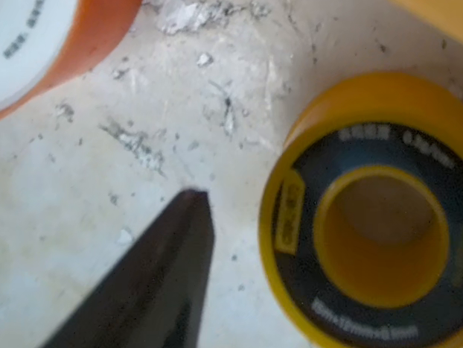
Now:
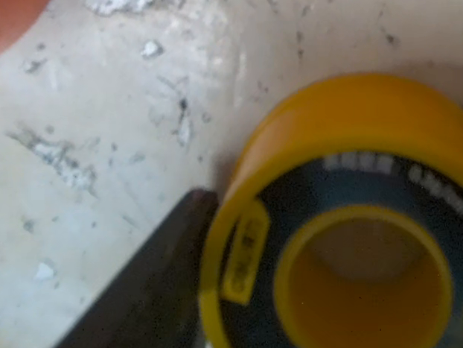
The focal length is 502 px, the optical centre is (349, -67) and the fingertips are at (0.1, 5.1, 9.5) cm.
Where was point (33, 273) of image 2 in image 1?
[117, 238]
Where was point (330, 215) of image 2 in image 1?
[348, 176]
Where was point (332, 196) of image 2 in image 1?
[348, 161]
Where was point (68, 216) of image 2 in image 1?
[142, 192]
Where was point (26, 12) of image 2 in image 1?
[115, 33]
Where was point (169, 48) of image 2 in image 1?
[217, 59]
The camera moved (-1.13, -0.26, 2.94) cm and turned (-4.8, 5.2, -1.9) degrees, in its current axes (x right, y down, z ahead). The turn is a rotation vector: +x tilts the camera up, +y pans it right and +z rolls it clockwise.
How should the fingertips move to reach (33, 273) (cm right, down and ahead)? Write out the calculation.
Match in image 1: (117, 238)
Lens distortion: small
Without the rotation = (117, 238) rotated by (4.8, -5.2, 1.9) degrees = (62, 187)
Disparity in y = 187 - 273 = -86 px
Pixels from centre = 187 - (-67) = 254 px
Depth = (focal length * move down - pixels from centre * move ahead) / disparity = (502 * (-0.26) - 254 * 2.94) / (-86) = (-130.52 - 746.76) / (-86) = -877.28 / (-86) = 10.2 cm
Right of the camera: about -6.5 cm
Down from the camera: about 6.5 cm
Offset = (right, down, depth) - fingertips = (-6.5, 6.5, 10.2) - (0.1, 5.1, 9.5) = (-6.6, 1.4, 0.7) cm
Between the fingers? no
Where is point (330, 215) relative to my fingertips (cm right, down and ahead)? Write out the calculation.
Match in image 1: (348, 176)
Lens distortion: small
Without the rotation = (348, 176) rotated by (4.8, -5.2, 1.9) degrees = (296, 126)
Disparity in y = 126 - 215 = -89 px
Pixels from centre = 126 - (-67) = 193 px
Depth = (focal length * move down - pixels from centre * move ahead) / disparity = (502 * (-0.26) - 193 * 2.94) / (-89) = (-130.52 - 567.42) / (-89) = -697.94 / (-89) = 7.8 cm
Right of the camera: about -0.3 cm
Down from the camera: about 4.1 cm
Offset = (right, down, depth) - fingertips = (-0.3, 4.1, 7.8) - (0.1, 5.1, 9.5) = (-0.4, -1.0, -1.7) cm
Between the fingers? maybe
